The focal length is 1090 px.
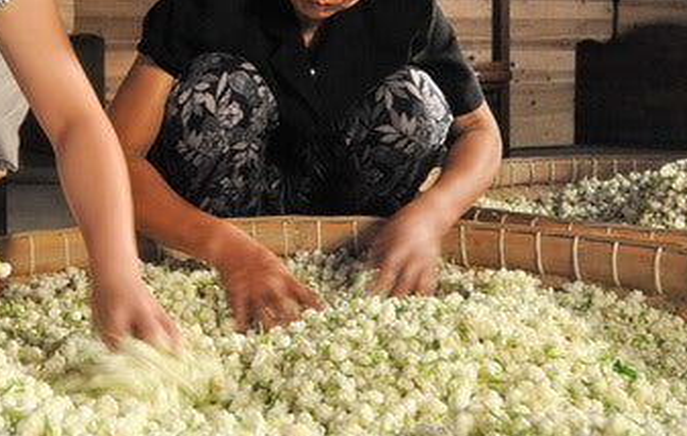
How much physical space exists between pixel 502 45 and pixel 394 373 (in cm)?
242

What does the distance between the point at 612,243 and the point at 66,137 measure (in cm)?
81

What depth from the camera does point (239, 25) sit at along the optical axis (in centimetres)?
173

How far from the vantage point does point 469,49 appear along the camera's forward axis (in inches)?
148

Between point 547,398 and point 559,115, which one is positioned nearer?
point 547,398

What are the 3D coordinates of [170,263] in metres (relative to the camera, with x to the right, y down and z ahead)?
(-0.28, 0.07, 1.73)

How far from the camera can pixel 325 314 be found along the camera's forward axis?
1387mm

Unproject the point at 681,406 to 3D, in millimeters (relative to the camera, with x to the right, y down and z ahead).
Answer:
(360, 202, 1218)

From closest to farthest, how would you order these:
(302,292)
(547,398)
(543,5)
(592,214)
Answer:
(547,398) < (302,292) < (592,214) < (543,5)

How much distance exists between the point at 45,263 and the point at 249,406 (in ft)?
1.89

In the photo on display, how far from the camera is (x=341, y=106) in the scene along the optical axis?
180 centimetres

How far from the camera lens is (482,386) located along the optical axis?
1.22 m

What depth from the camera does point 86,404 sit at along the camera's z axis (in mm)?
1114

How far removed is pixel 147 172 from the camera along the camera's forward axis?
1.64 meters

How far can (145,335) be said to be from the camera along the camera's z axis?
3.99 feet

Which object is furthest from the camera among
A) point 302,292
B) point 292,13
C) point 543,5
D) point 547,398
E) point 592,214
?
point 543,5

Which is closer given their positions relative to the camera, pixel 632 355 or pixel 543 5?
pixel 632 355

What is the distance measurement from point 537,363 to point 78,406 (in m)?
0.53

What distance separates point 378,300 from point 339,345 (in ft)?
0.48

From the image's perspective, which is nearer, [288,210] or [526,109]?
[288,210]

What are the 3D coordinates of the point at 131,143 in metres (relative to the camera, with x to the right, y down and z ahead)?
(-0.33, -0.12, 1.70)

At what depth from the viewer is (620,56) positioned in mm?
4594

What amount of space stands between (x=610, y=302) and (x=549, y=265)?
137 millimetres
